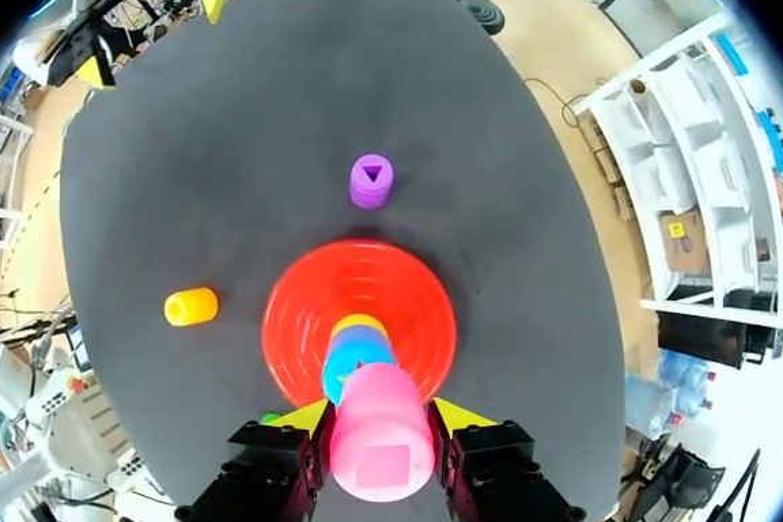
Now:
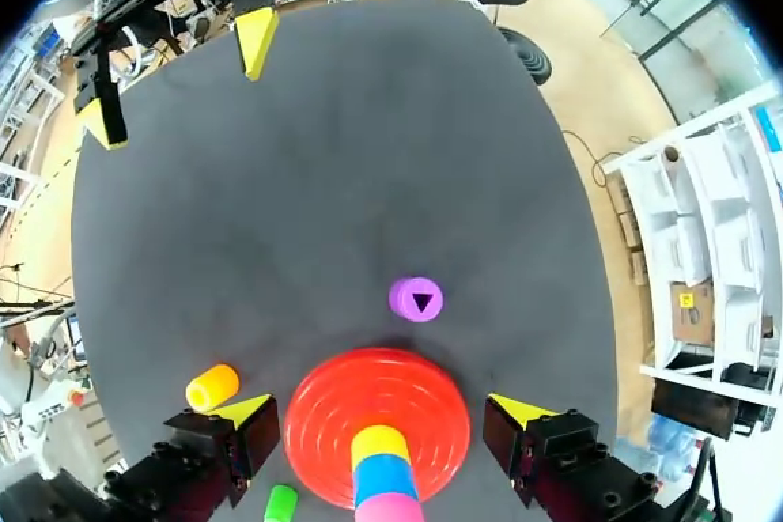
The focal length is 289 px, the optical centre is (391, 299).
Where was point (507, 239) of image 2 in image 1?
[458, 132]
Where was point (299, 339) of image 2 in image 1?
[270, 245]
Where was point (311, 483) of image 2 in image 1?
[294, 398]
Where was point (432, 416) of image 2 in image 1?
[409, 298]
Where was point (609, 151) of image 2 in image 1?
[578, 94]
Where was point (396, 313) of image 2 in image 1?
[358, 204]
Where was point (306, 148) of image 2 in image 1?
[264, 90]
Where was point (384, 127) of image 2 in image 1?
[330, 61]
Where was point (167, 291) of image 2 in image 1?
[149, 236]
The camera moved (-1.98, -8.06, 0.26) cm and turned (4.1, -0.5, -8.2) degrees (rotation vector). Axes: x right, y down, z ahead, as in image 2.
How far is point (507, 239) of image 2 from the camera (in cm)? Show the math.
Match in image 1: (458, 132)
Lens distortion: too large to triangulate
Estimated depth ≈ 25.5 cm
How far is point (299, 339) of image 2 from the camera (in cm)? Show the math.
Match in image 1: (270, 245)
Lens distortion: too large to triangulate
Estimated depth ≈ 24.1 cm
